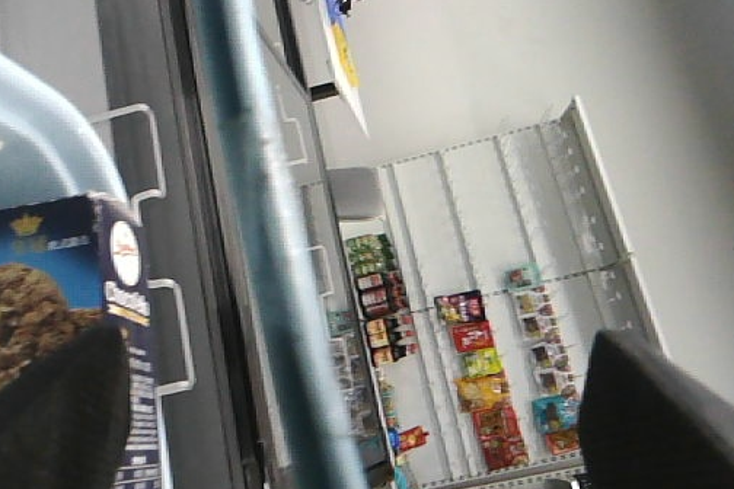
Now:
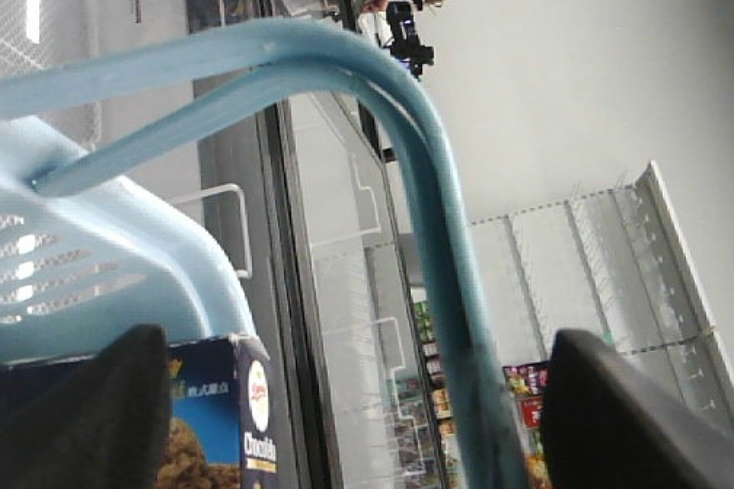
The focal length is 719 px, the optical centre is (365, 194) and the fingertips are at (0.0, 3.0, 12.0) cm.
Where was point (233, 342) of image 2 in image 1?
[92, 199]
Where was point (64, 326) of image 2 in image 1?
out of view
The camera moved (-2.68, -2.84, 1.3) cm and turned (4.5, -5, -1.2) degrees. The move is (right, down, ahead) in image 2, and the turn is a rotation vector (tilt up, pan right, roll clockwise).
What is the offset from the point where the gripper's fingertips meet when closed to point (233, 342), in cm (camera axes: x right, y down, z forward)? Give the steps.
Match in image 1: (92, 199)
Lens distortion: small
Corrected for the turn = (92, 199) rotated by (-4.5, 5, 1.2) degrees = (160, 250)
Disparity in y = 250 - 342 = -92 px
Pixels from centre = 250 - 194 = 56 px
Depth = (focal length × move down - pixels from centre × move ahead) / disparity = (719 × (-2.84) - 56 × 1.3) / (-92) = (-2041.96 - 72.8) / (-92) = -2114.76 / (-92) = 23.0 cm
Right of the camera = (x - centre x) × depth / focal length = (233 - 365) × 23.0 / 719 = -4.2 cm
Down from the camera = (y - centre y) × depth / focal length = (342 - 194) × 23.0 / 719 = 4.7 cm
From the fingertips = (right, down, depth) - fingertips = (-4.2, 4.7, 23.0) - (0.0, 3.0, 12.0) = (-4.2, 1.7, 11.0) cm
Is that point where the fingertips would close? no
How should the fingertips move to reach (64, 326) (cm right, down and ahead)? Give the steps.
Match in image 1: out of view, so can't triangulate
Depth ≈ 26.1 cm
Right of the camera = (x - centre x) × depth / focal length = (64 - 365) × 26.1 / 719 = -10.9 cm
Down from the camera = (y - centre y) × depth / focal length = (326 - 194) × 26.1 / 719 = 4.8 cm
From the fingertips = (right, down, depth) - fingertips = (-10.9, 4.8, 26.1) - (0.0, 3.0, 12.0) = (-10.9, 1.8, 14.1) cm
Is that point where the fingertips would close? no
